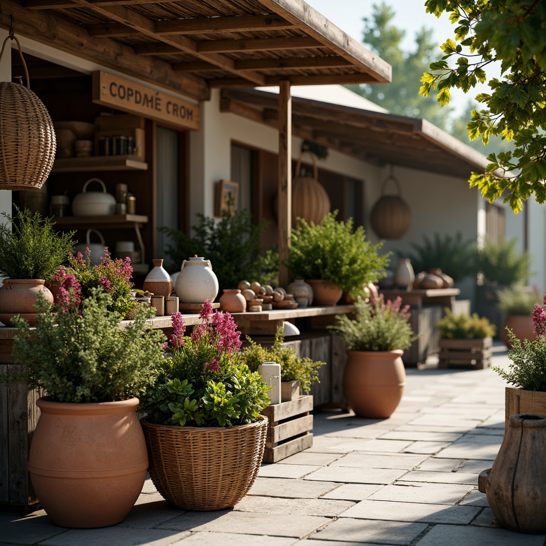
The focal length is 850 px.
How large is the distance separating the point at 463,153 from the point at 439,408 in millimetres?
5123

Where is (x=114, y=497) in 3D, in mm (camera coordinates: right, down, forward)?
(-735, 1038, 3959)

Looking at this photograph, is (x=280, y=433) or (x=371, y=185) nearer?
(x=280, y=433)

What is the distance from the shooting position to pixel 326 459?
5602 millimetres

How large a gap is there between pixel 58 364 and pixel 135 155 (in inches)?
160

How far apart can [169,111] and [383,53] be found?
39.3 meters

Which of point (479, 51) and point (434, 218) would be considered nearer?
point (479, 51)

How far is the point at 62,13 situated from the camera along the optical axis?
19.7 feet

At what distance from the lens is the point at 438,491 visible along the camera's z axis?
472 centimetres

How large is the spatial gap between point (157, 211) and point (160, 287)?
2752 millimetres

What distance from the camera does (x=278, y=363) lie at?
19.2 feet

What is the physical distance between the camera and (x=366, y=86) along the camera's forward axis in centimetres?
4722

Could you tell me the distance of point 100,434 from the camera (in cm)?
393

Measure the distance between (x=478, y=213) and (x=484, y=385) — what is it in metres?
6.01

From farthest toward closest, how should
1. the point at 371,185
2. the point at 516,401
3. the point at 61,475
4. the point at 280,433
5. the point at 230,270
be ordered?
the point at 371,185 → the point at 230,270 → the point at 280,433 → the point at 516,401 → the point at 61,475

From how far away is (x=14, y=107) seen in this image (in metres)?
4.89

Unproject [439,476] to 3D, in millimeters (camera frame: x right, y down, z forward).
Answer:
(989, 1211, 5074)

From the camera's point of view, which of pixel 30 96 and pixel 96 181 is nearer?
pixel 30 96

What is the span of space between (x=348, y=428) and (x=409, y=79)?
42.8 metres

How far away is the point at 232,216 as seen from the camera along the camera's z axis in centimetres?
923

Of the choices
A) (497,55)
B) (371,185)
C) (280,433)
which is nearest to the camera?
(497,55)

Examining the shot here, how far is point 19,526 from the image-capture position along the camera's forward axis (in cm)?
408

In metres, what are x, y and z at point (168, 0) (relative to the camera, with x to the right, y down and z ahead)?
(-0.66, -1.71, 5.38)
